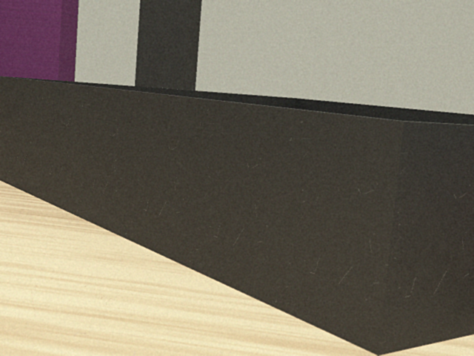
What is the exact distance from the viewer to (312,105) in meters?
0.693

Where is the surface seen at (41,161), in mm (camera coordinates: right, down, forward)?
(-125, -11, 463)

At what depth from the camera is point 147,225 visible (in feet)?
1.155

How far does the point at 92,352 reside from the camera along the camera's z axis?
215 mm

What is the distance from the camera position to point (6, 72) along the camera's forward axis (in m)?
1.646

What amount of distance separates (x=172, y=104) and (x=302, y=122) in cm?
9.0

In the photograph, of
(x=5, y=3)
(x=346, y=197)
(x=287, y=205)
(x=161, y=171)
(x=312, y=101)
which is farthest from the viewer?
(x=5, y=3)

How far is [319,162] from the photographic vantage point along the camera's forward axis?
25.3 cm

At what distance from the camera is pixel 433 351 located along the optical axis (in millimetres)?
241

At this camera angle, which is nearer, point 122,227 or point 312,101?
point 122,227

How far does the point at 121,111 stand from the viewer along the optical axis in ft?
1.225

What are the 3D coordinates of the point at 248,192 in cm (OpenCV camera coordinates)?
(0.5, 0.6, 28.7)

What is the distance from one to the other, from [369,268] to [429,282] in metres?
0.023

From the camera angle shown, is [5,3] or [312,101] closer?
[312,101]

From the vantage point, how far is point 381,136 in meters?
0.230

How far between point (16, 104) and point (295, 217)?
298 mm

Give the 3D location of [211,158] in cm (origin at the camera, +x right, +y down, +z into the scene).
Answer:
(-1.1, -0.8, 30.7)

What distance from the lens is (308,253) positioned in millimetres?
258

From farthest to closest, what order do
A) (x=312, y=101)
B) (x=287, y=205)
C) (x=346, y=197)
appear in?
(x=312, y=101)
(x=287, y=205)
(x=346, y=197)

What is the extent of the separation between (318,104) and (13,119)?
0.296 meters

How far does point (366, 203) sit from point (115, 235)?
177mm

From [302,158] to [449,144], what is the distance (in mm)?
52
